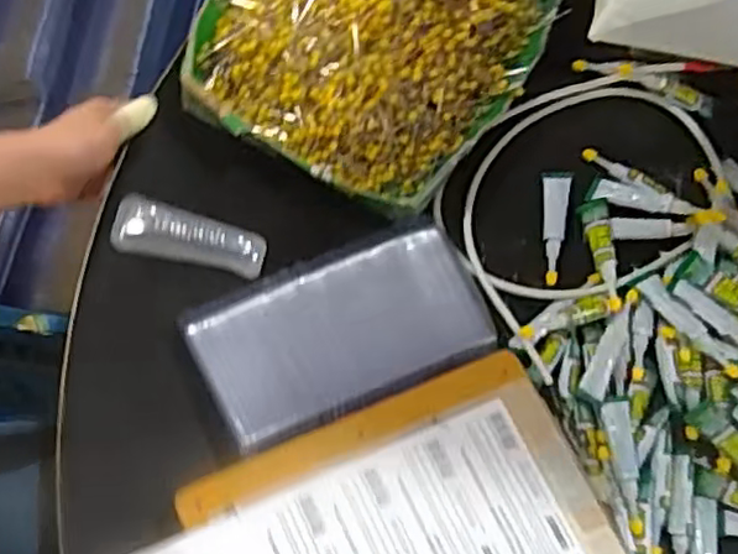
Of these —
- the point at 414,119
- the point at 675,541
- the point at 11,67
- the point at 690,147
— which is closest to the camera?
the point at 675,541

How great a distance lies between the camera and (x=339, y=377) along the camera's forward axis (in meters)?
0.49

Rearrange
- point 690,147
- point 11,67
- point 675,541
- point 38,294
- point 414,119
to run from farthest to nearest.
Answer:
1. point 11,67
2. point 38,294
3. point 690,147
4. point 414,119
5. point 675,541

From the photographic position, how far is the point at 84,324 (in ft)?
1.88

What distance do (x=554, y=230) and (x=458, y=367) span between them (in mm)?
142

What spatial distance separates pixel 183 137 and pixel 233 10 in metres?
0.10

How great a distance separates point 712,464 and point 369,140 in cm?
31.2

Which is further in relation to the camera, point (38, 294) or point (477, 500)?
point (38, 294)

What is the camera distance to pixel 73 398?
1.845 ft

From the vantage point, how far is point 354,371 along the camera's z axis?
490 millimetres

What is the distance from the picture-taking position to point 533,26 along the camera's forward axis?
625 millimetres

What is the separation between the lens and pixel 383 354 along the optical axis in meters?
0.49

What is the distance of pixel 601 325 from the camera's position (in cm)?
54.4

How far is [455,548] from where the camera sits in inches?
17.55

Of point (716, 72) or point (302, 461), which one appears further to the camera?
point (716, 72)

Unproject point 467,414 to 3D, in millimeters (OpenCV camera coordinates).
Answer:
(58, 87, 476)

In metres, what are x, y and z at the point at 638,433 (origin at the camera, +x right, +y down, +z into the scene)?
(0.170, 0.105, 0.520)

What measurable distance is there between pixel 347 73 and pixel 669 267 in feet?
0.84

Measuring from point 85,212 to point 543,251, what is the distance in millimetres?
457

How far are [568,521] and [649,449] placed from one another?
8.7cm

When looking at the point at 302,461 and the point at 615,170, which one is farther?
the point at 615,170

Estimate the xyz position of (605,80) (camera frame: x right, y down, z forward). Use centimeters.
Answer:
(16.8, -14.1, 62.8)

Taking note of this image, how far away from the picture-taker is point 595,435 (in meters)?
0.51
